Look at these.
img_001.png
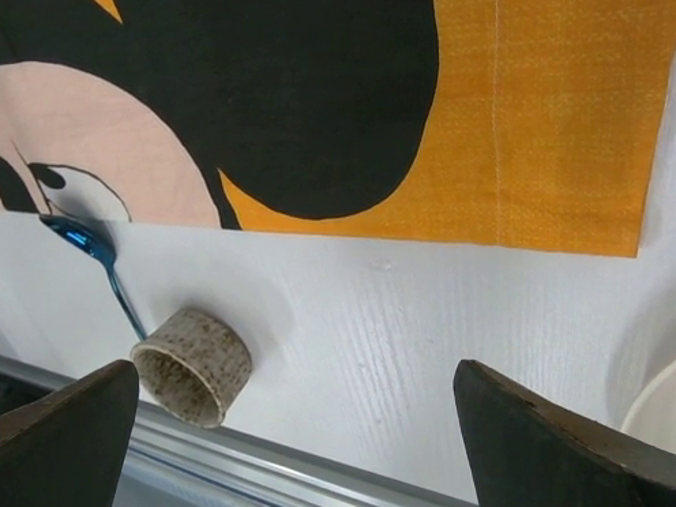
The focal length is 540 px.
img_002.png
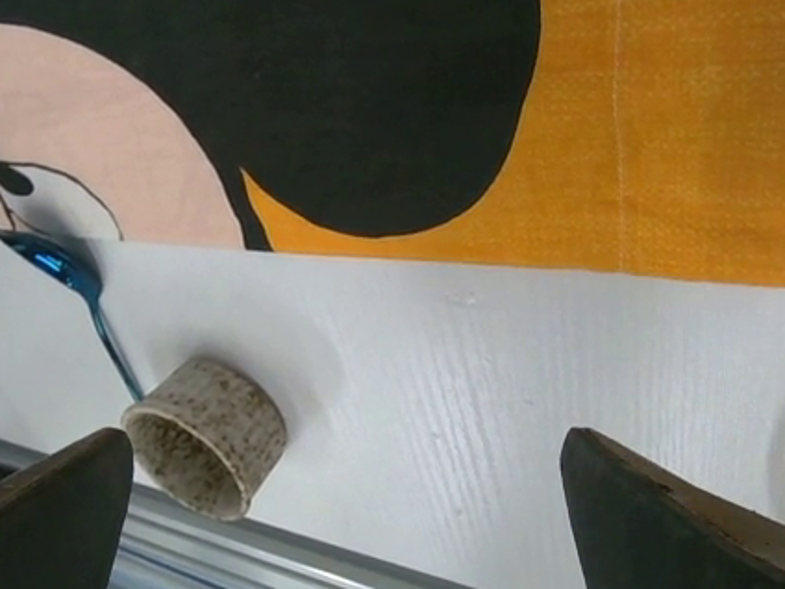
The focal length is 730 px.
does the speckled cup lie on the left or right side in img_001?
left
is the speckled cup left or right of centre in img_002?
left
